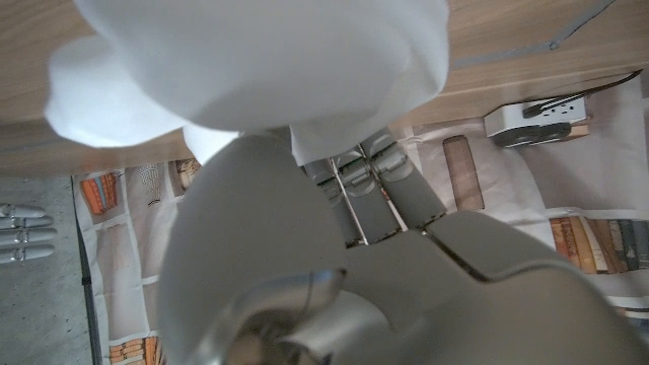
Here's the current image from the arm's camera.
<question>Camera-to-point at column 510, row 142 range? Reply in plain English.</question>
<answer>About 48.3 cm from the camera.</answer>
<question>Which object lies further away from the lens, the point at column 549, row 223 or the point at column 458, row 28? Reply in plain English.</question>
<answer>The point at column 549, row 223.</answer>
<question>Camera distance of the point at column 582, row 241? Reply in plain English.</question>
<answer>That's 45.9 cm.</answer>
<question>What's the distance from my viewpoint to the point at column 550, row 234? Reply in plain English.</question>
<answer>Its depth is about 47.2 cm.</answer>
